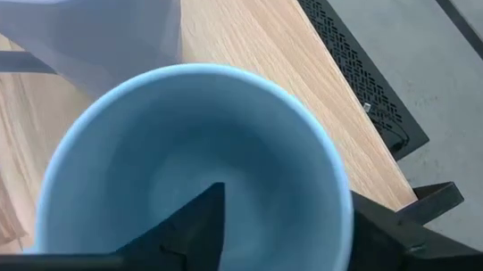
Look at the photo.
[request] Is the gripper going to be short of the bright light-blue mug at (164, 176) even after moving 19 mm in the direction it points?
[reply] Yes
[request] distance left right from fingers to the bright light-blue mug at (164, 176)?
[reply] Left 50 mm
